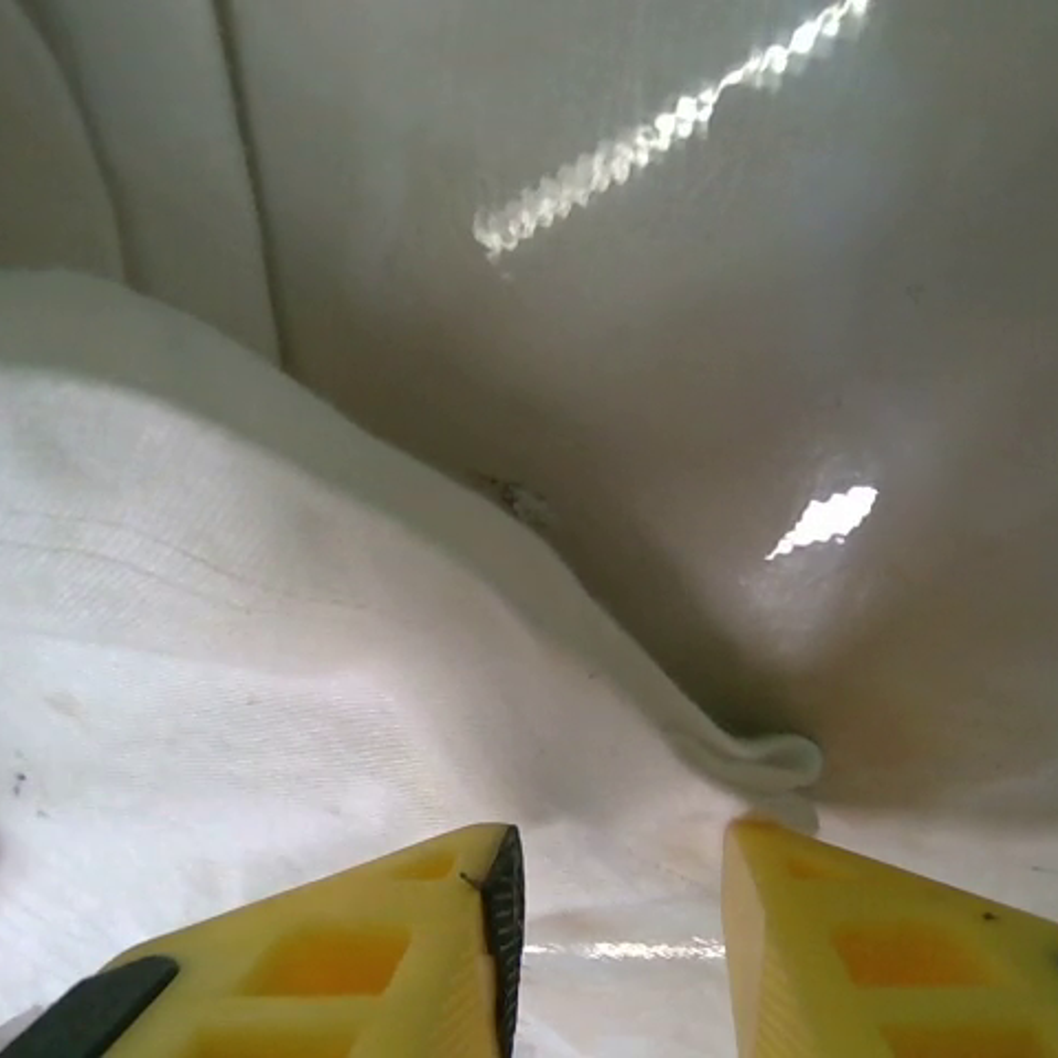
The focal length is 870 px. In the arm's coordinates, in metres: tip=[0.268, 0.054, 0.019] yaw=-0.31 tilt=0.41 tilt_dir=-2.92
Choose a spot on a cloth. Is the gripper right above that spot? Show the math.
Cloth: pixel (234, 655)
Where the gripper would land: (643, 809)
Offset right in the picture ≈ -0.052 m
Offset up in the picture ≈ 0.011 m
Picture right, in the arm's axes = (cos(yaw), sin(yaw)) = (cos(-0.31), sin(-0.31)) = (0.952, -0.305)
Picture up, in the arm's axes = (-sin(yaw), cos(yaw)) = (0.305, 0.952)
Move = offset right × picture right + offset up × picture up = -0.052 × (0.952, -0.305) + 0.011 × (0.305, 0.952) = (-0.046, 0.026) m
Target = tip + move = (0.268, 0.054) + (-0.046, 0.026) = (0.222, 0.080) m
Distance to move = √((-0.046)² + 0.026²) = 0.053 m
Lined up (within 0.02 m)? 0.053 ≥ 0.02, so no
